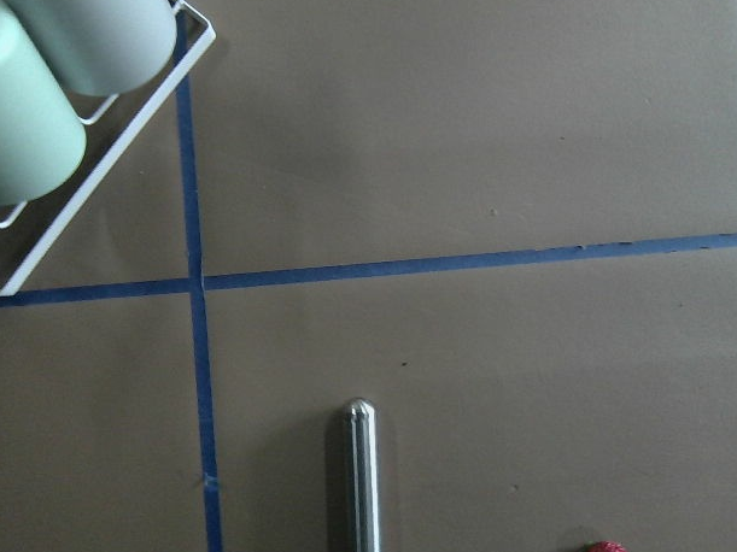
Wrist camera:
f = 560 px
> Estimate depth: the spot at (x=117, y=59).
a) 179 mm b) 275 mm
b) 275 mm
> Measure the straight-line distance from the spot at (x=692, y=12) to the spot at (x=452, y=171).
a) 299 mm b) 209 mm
b) 209 mm
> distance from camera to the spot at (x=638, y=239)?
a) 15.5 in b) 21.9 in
a) 15.5 in
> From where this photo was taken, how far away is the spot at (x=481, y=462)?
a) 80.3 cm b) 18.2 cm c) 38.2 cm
c) 38.2 cm
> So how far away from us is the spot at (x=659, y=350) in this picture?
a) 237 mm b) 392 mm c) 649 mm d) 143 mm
b) 392 mm
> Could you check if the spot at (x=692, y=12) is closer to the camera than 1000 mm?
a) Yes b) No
a) Yes
